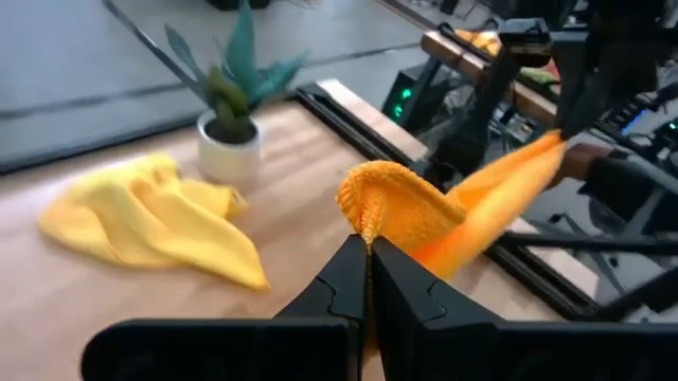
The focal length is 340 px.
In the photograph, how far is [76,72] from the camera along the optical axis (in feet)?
6.425

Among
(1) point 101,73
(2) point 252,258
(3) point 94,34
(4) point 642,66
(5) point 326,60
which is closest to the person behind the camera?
(4) point 642,66

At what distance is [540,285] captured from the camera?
0.607m

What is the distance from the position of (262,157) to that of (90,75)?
1993mm

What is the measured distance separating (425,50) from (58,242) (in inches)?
64.35

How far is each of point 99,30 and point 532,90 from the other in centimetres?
270.5

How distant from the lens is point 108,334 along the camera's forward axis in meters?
0.033

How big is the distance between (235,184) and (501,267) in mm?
494

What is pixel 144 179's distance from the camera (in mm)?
443

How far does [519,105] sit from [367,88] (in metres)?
1.664

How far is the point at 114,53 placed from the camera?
2.204 meters

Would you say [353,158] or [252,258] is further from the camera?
[353,158]

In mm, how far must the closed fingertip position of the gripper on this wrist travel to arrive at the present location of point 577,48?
298

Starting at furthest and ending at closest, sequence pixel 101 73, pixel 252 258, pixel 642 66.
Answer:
pixel 101 73 > pixel 252 258 > pixel 642 66

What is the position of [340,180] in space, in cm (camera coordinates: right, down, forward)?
(-0.1, -2.5, 65.1)

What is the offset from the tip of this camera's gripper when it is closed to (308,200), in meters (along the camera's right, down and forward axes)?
(-0.066, -0.007, 0.478)

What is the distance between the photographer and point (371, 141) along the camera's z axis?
760mm

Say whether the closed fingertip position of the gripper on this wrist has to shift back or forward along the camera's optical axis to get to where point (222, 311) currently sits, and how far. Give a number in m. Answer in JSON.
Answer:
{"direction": "forward", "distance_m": 0.301}

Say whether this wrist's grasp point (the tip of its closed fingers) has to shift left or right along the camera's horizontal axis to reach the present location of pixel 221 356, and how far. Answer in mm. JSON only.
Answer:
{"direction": "left", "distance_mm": 22}

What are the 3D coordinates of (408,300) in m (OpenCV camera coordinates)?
(0.013, 0.020, 0.066)

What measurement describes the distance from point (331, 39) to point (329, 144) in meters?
3.161

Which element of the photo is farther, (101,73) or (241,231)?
(101,73)

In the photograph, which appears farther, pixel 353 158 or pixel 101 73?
pixel 101 73

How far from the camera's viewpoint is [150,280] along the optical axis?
1.338 ft

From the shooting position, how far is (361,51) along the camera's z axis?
140.47 inches

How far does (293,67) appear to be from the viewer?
1.625 feet

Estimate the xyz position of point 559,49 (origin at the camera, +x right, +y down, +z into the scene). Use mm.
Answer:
(194, -128, 301)
